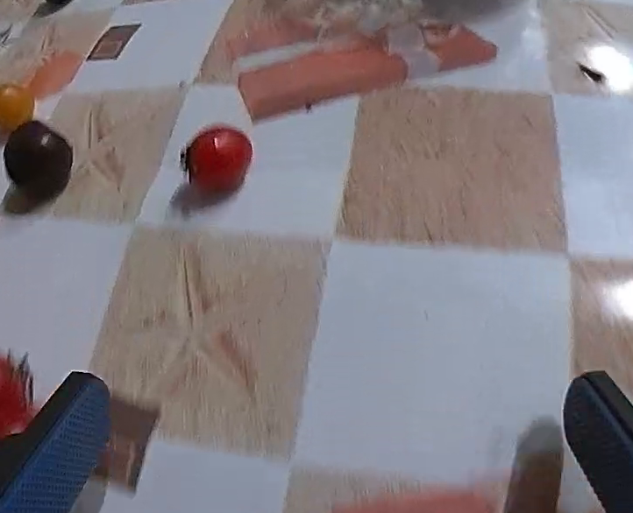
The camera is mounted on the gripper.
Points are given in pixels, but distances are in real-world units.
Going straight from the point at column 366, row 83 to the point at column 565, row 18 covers 8.8 centimeters.
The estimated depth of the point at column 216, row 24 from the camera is 21.1 centimeters.
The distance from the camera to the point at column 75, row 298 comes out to 15.8 centimeters.
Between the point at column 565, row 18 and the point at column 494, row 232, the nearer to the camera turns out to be the point at column 494, row 232.
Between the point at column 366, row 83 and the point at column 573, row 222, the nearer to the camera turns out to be the point at column 573, row 222.
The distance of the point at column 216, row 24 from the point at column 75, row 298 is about 12.8 centimeters.
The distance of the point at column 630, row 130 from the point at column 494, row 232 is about 6.4 centimeters.
